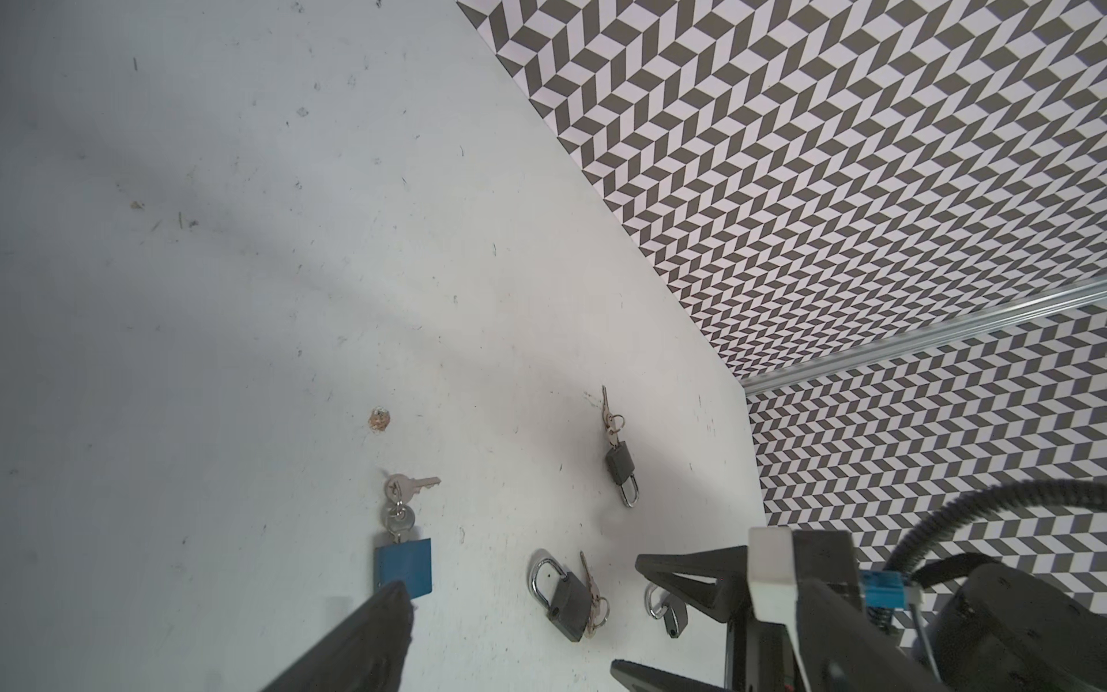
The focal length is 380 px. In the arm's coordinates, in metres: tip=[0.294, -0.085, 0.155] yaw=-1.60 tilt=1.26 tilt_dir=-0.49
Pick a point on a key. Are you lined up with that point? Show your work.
Key: at (401, 488)
Where the gripper would land, going straight down: (325, 620)
Gap right in the image: about 0.016 m
Gap up in the image: about 0.055 m
Image right, in the arm's axes = (cos(yaw), sin(yaw)) = (cos(-1.60), sin(-1.60)) = (-0.029, -1.000)
Image up, in the arm's axes = (-sin(yaw), cos(yaw)) = (1.000, -0.029)
Move = gap right * image right + gap up * image up = 0.016 * (-0.029, -1.000) + 0.055 * (1.000, -0.029) = (0.055, -0.018) m
Goal = tip + move = (0.294, -0.085) + (0.055, -0.018) = (0.349, -0.103) m
Length of the move = sqrt(0.055^2 + (-0.018)^2) = 0.058 m
Lined up (within 0.02 m)? 0.058 >= 0.02, so no
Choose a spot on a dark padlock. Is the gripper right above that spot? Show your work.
Dark padlock: at (571, 606)
Where the gripper would land, going straight down: (325, 620)
Gap right in the image: about 0.155 m
Gap up in the image: about 0.011 m
Image right, in the arm's axes = (cos(yaw), sin(yaw)) = (cos(-1.60), sin(-1.60)) = (-0.029, -1.000)
Image up, in the arm's axes = (-sin(yaw), cos(yaw)) = (1.000, -0.029)
Move = gap right * image right + gap up * image up = 0.155 * (-0.029, -1.000) + 0.011 * (1.000, -0.029) = (0.007, -0.155) m
Goal = tip + move = (0.294, -0.085) + (0.007, -0.155) = (0.301, -0.240) m
Length of the move = sqrt(0.007^2 + (-0.155)^2) = 0.155 m
Lined up (within 0.02 m)? 0.155 >= 0.02, so no
